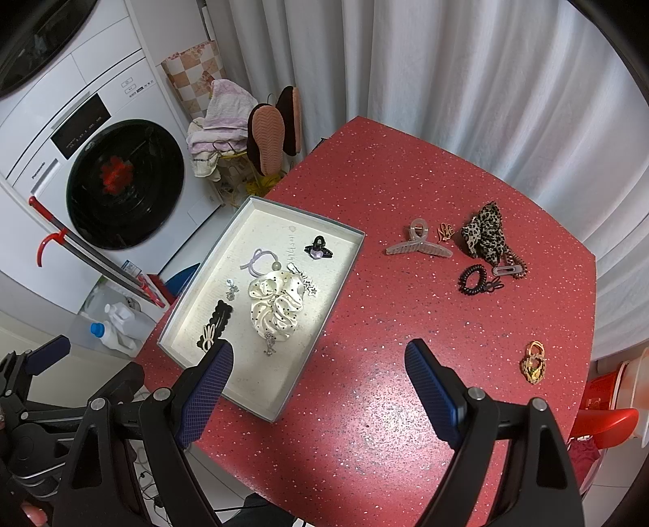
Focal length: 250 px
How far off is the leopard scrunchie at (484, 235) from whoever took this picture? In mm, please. ~348 mm
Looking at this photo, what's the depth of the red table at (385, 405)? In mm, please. ~289 mm
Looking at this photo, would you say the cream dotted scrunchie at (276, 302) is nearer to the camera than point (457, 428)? no
